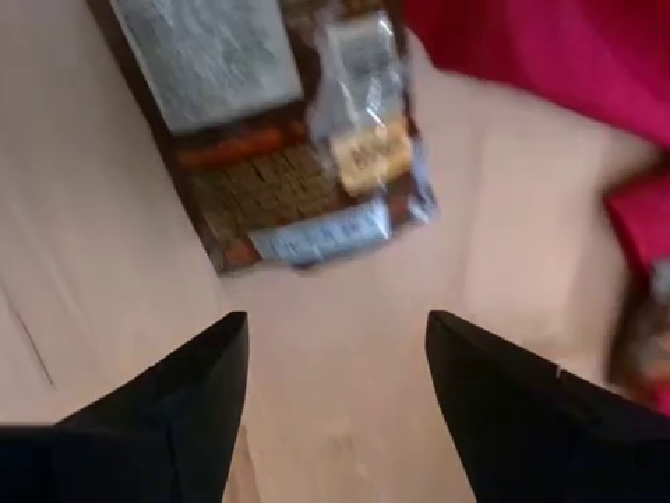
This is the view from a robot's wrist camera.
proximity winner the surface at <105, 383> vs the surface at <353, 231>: the surface at <353, 231>
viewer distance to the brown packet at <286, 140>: 12 cm
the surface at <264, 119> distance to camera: 12 cm
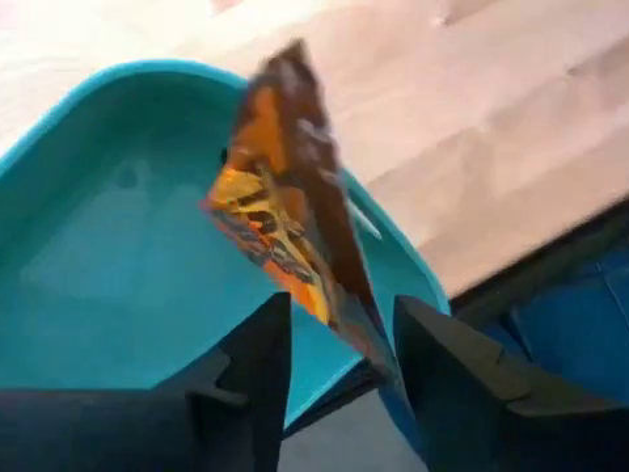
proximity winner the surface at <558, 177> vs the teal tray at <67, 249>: the teal tray at <67, 249>
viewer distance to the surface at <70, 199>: 17 cm
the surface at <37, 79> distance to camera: 16 cm
